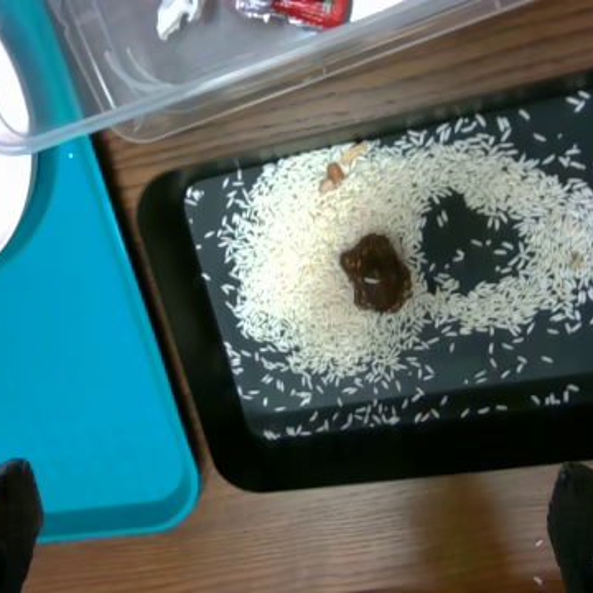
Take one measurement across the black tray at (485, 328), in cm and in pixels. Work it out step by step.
Actual size ≈ 19.9 cm
Edges: (433, 109), (518, 464)
Size in the image = sqrt((518 - 433)^2 + (464 - 109)^2) = 365 px
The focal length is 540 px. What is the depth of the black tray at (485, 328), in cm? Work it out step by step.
Distance = focal length * actual size / size in the image = 540 * 19.9 / 365 = 29.4 cm
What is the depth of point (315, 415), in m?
0.327
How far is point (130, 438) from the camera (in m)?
0.355
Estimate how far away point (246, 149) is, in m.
0.285
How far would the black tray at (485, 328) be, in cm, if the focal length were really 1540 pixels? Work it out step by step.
Distance = focal length * actual size / size in the image = 1540 * 19.9 / 365 = 84.0 cm
